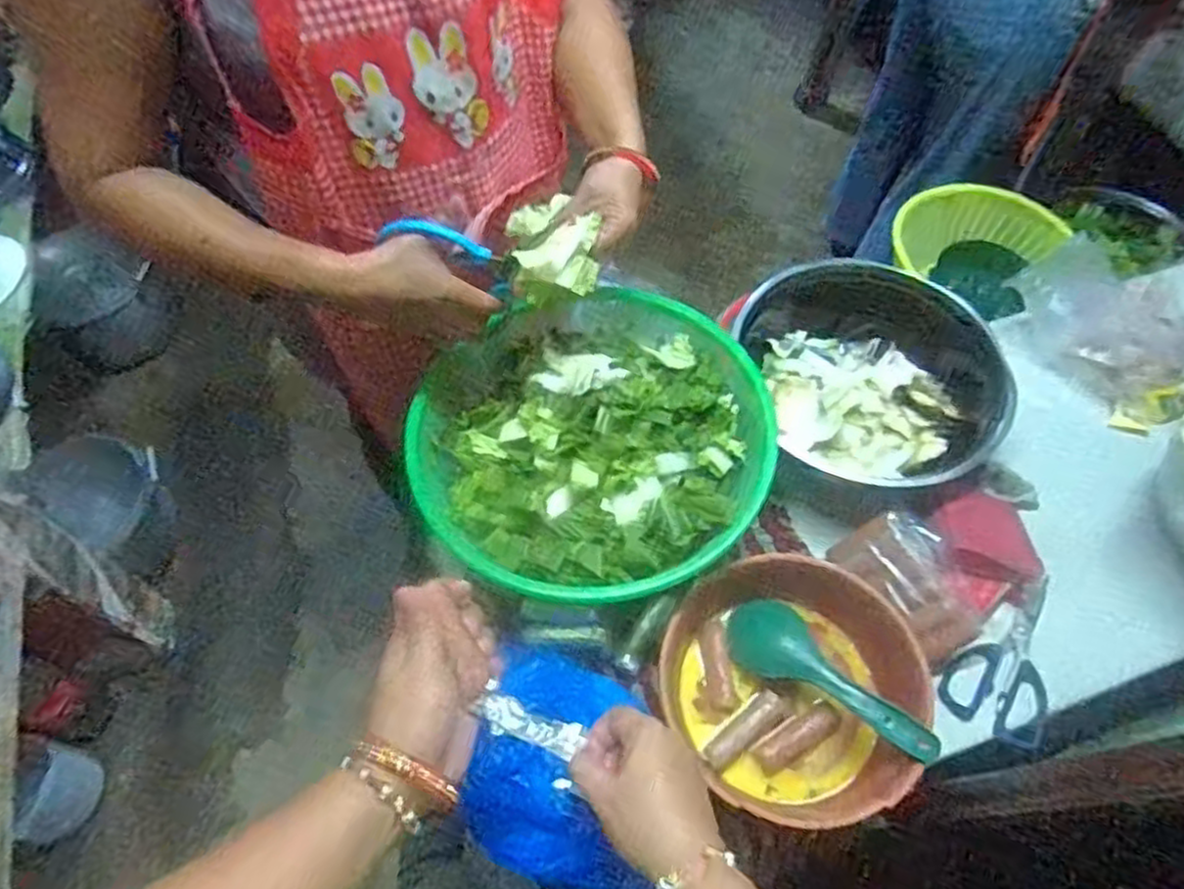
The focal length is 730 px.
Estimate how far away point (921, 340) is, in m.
0.74
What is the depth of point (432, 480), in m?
0.62
